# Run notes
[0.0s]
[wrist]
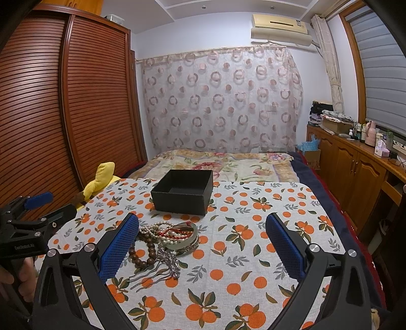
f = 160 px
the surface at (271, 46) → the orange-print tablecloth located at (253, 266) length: 241 centimeters.
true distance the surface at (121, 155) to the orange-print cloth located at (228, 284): 126 centimeters.
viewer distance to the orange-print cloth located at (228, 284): 19 centimeters.
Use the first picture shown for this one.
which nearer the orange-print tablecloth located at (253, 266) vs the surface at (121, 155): The orange-print tablecloth located at (253, 266).
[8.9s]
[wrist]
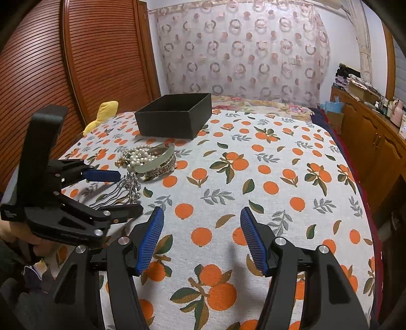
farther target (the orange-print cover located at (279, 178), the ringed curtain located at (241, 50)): The ringed curtain.
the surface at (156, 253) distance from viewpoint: 14 centimeters.
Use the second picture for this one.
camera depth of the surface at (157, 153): 25 centimeters.
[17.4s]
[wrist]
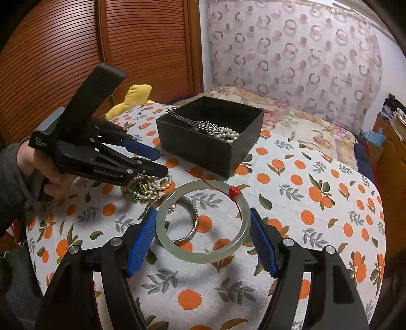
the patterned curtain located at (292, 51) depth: 117 centimeters.
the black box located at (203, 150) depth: 20 centimeters.
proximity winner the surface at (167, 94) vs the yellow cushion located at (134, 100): The yellow cushion located at (134, 100).
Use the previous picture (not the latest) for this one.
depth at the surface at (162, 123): 28 centimeters.
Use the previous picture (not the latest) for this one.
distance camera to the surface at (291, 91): 160 centimeters.
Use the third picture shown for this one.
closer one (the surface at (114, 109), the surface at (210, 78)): The surface at (114, 109).
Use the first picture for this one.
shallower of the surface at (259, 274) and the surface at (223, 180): The surface at (259, 274).
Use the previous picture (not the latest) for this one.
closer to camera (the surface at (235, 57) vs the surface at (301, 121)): The surface at (301, 121).
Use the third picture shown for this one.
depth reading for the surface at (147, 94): 60 centimeters.
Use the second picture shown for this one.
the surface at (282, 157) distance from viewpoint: 23 centimeters.
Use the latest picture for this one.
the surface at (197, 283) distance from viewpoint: 12 centimeters.
